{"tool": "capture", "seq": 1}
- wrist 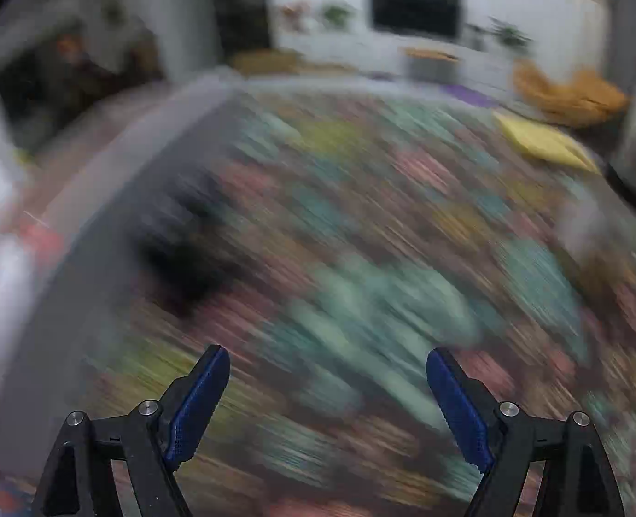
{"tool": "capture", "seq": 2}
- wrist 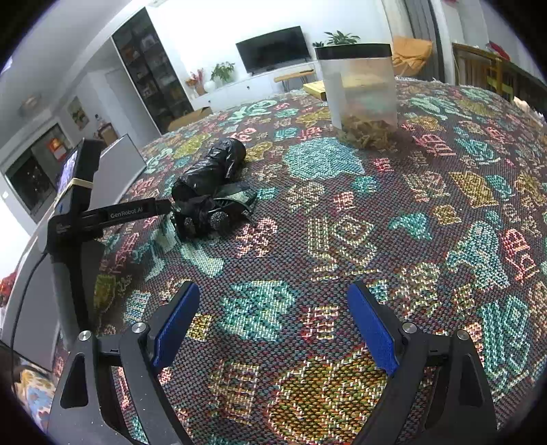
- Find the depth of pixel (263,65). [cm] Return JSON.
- {"value_cm": 221}
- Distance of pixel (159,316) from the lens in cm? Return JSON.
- {"value_cm": 8}
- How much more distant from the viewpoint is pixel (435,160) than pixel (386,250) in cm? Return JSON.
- {"value_cm": 4}
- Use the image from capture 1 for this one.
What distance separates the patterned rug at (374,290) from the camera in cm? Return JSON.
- {"value_cm": 21}
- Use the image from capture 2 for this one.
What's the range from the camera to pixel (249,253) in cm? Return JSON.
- {"value_cm": 16}
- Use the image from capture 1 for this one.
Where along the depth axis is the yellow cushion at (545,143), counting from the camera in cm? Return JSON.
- {"value_cm": 32}
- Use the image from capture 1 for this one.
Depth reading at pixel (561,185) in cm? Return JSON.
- {"value_cm": 28}
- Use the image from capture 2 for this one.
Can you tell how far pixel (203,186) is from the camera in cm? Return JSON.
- {"value_cm": 21}
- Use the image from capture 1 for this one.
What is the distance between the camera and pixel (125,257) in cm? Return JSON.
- {"value_cm": 20}
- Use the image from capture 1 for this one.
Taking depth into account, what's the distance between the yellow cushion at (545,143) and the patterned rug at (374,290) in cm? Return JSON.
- {"value_cm": 40}
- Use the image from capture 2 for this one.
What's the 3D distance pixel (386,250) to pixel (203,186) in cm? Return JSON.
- {"value_cm": 18}
